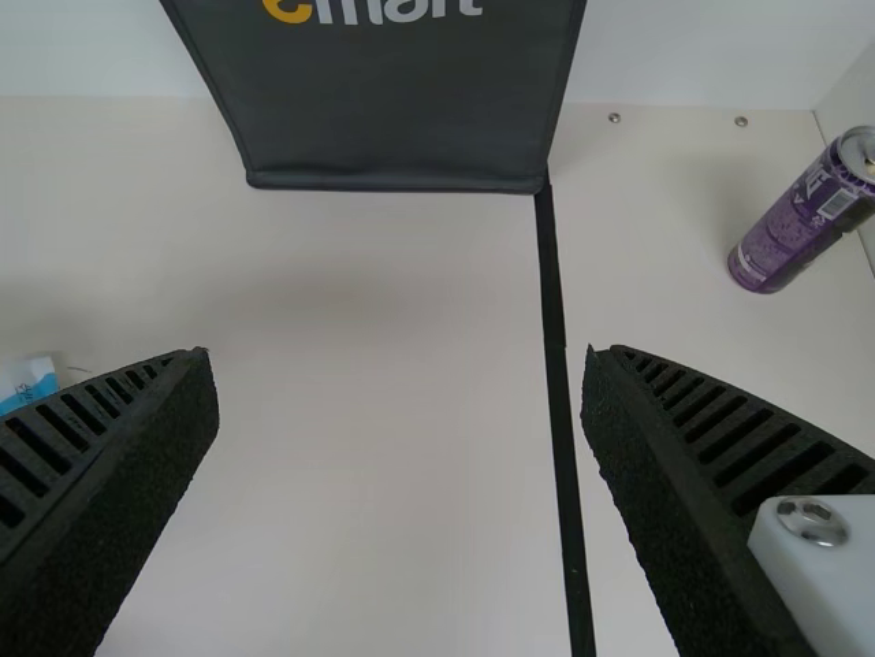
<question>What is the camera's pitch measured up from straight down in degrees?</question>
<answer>25</answer>
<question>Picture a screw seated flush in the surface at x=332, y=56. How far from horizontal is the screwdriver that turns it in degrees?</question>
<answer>2</answer>
